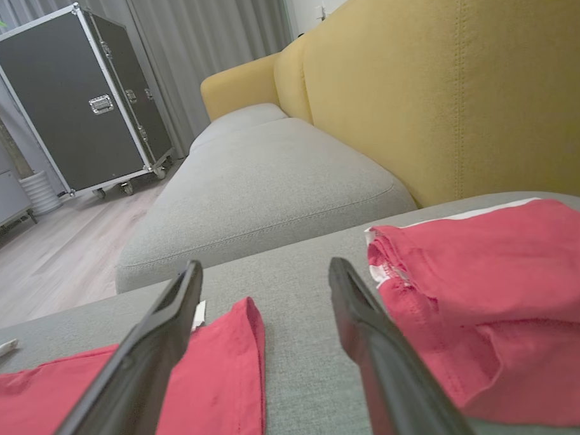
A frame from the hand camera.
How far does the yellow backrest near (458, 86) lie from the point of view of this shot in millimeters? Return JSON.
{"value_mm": 449}
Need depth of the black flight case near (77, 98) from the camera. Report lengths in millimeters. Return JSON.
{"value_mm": 2171}
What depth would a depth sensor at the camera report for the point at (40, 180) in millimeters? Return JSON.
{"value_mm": 2696}
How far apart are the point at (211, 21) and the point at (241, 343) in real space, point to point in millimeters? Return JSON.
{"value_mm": 3615}
